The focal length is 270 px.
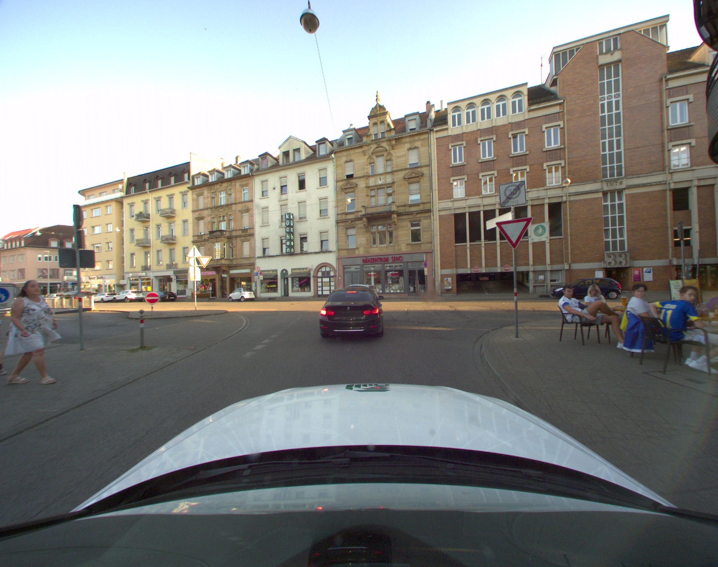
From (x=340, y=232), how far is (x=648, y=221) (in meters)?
26.8

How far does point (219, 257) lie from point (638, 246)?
143 ft

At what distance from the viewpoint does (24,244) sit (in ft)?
190

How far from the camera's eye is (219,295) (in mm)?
36957

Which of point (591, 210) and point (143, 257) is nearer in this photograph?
point (591, 210)

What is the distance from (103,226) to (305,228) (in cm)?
4091

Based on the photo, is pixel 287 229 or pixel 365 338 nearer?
pixel 365 338

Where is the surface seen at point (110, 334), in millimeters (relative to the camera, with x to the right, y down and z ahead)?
(-9006, 1826, 9528)

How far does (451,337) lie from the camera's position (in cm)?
733

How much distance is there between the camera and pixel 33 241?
5848 centimetres

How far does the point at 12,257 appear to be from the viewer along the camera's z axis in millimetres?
58647

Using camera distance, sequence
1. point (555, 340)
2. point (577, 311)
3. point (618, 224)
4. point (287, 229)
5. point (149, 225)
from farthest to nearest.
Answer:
1. point (149, 225)
2. point (287, 229)
3. point (618, 224)
4. point (555, 340)
5. point (577, 311)

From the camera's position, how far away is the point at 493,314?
1131cm

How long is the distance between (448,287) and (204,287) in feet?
111

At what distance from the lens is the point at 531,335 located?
6817 millimetres

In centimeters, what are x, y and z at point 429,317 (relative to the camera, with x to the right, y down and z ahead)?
(263, 142, 1087)

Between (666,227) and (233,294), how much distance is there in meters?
39.9

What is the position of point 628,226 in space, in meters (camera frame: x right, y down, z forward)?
(21.29, -4.37, 21.63)

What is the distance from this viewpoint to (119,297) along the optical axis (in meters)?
36.8

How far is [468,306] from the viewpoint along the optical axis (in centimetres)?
1422

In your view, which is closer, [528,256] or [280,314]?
[280,314]

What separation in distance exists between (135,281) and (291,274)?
30898 mm

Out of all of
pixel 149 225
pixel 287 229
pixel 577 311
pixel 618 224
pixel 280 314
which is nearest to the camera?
pixel 577 311
